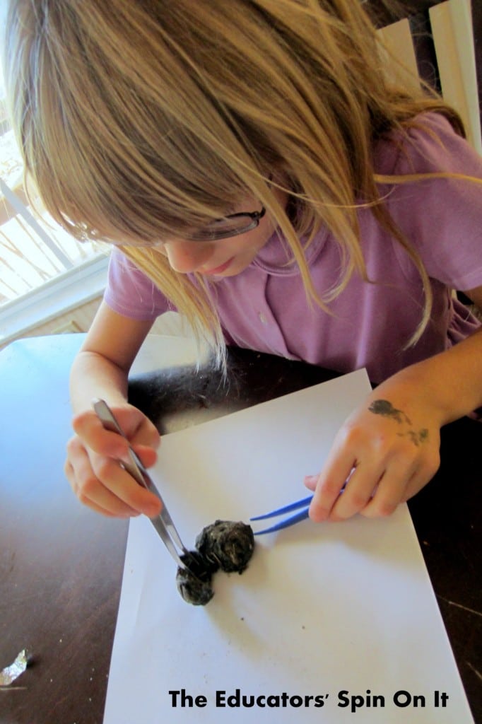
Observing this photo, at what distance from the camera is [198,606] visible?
1.45 ft

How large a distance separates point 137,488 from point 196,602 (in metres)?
0.11

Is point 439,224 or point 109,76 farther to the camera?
point 439,224

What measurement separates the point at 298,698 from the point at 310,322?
41 cm

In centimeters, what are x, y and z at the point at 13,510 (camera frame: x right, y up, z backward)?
(-27, -18, -59)

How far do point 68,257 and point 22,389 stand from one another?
2.07 ft

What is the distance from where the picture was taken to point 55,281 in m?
1.30

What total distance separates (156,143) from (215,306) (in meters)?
0.35

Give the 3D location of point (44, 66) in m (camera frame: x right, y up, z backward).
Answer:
(-0.13, 0.20, -0.33)

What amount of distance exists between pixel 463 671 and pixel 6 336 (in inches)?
48.0

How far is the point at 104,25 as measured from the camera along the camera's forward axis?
0.31 metres

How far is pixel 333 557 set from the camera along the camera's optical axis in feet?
1.41

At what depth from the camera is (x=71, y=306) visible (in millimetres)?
1228

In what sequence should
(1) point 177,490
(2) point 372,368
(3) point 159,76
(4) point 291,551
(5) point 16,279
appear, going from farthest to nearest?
(5) point 16,279 → (2) point 372,368 → (1) point 177,490 → (4) point 291,551 → (3) point 159,76

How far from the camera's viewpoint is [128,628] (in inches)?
17.6

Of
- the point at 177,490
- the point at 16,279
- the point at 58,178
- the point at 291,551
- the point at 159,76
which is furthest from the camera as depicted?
the point at 16,279

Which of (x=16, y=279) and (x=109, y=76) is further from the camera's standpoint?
(x=16, y=279)

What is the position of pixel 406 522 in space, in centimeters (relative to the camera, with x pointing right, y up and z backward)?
(14, -14, -43)

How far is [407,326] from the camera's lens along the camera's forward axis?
2.00 feet

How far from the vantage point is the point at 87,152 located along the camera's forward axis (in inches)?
13.6

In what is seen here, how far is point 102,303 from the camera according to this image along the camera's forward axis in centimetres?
72

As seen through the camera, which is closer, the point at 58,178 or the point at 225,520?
the point at 58,178

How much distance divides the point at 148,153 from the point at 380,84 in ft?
0.80
